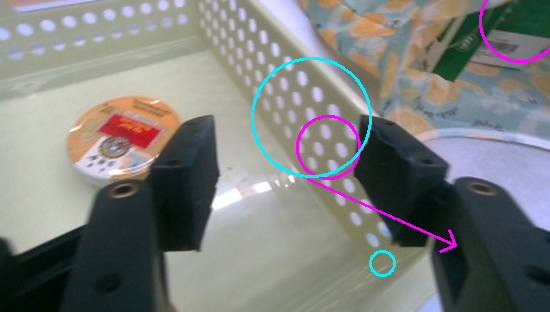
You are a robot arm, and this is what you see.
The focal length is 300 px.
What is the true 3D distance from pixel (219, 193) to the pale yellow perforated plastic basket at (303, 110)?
78mm.
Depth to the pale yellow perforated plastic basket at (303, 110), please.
181mm.
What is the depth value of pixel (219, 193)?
198mm.
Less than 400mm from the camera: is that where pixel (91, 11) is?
Yep.
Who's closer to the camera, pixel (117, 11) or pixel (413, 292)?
Pixel (413, 292).
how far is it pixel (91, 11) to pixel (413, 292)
284mm.
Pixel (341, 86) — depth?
150mm.
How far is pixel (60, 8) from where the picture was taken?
221mm.
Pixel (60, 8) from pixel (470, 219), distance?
287mm.
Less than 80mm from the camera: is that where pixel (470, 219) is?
Yep.
